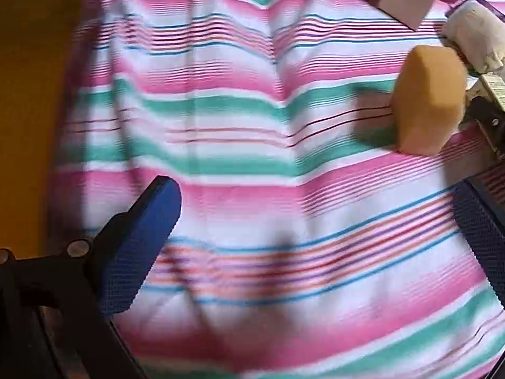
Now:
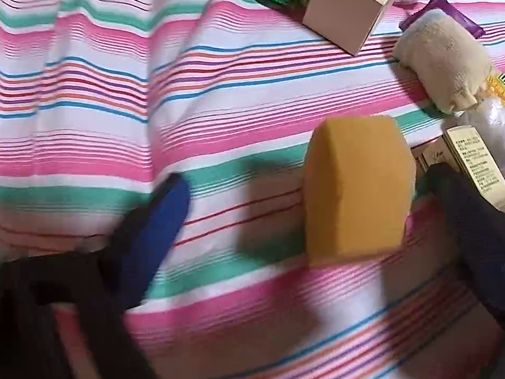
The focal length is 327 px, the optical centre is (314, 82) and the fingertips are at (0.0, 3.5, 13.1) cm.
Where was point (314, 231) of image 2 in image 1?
[405, 123]
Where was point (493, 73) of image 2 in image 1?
out of view
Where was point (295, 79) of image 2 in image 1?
[379, 41]
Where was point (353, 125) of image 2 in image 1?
[431, 49]
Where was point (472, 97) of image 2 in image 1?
[500, 61]
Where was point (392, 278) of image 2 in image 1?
[452, 168]
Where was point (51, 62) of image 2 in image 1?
[198, 17]
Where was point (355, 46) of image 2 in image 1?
[416, 24]
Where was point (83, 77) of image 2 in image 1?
[229, 27]
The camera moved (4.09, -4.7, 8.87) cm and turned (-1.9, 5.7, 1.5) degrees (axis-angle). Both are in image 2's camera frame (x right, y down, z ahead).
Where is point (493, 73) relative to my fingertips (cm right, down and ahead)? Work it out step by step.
In image 1: out of view, so can't triangulate
Depth by eye: about 25.8 cm
Right of the camera: about 15.7 cm
Down from the camera: about -0.8 cm
From the fingertips = (right, down, depth) - fingertips = (15.7, -0.8, 25.8) - (0.0, 3.5, 13.1) = (15.7, -4.3, 12.7) cm
Between the fingers? no
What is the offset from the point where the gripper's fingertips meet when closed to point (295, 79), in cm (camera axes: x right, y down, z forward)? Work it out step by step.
In image 1: (379, 41)
Lens distortion: small
With the camera's turn undone = (379, 41) rotated by (1.9, -5.7, -1.5) degrees = (345, 29)
Disparity in x = 345 - 295 = 50 px
Pixels from centre = 345 - 314 = 31 px
Depth = (focal length * move right - pixels from centre * move ahead) / disparity = (327 * 4.09 - 31 * 8.87) / 50 = (1337.43 - 274.97) / 50 = 1062.46 / 50 = 21.2 cm
Right of the camera = (x - centre x) * depth / focal length = (295 - 314) * 21.2 / 327 = -1.2 cm
Down from the camera = (y - centre y) * depth / focal length = (79 - 82) * 21.2 / 327 = -0.2 cm
From the fingertips = (right, down, depth) - fingertips = (-1.2, -0.2, 21.2) - (0.0, 3.5, 13.1) = (-1.2, -3.7, 8.1) cm
Between the fingers? no
